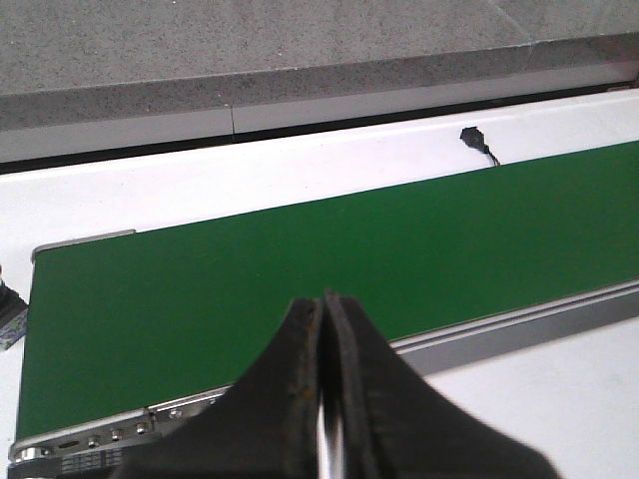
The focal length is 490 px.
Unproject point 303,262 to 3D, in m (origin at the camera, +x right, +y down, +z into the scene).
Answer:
(-0.014, 0.035, 0.396)

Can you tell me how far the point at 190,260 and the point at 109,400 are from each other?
0.383 ft

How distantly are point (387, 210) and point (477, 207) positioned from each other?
8.3 cm

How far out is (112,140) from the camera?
0.563 m

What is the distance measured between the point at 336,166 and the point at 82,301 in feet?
1.050

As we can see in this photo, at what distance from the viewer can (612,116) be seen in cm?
67.2

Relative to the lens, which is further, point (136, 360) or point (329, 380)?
point (136, 360)

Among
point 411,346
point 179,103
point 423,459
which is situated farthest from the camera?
point 179,103

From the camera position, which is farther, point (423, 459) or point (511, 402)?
point (511, 402)

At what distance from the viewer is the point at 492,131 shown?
2.098ft

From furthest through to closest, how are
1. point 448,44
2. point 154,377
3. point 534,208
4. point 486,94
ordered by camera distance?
point 486,94 > point 448,44 > point 534,208 > point 154,377

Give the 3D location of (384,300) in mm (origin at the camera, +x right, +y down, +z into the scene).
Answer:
(49, 62, 375)

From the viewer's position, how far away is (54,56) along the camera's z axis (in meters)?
0.535

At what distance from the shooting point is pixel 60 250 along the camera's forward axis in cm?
39.2

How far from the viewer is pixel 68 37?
564mm

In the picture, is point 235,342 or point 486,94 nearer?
point 235,342

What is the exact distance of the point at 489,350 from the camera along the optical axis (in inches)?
16.29

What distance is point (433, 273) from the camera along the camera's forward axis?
395mm

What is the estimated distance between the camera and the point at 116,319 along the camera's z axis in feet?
1.159

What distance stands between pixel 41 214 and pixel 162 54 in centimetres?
21.3

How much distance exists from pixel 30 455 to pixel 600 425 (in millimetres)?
406

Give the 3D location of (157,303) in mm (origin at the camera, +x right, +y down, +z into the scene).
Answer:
(-120, 62, 364)

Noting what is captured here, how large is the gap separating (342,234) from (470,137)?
0.280m
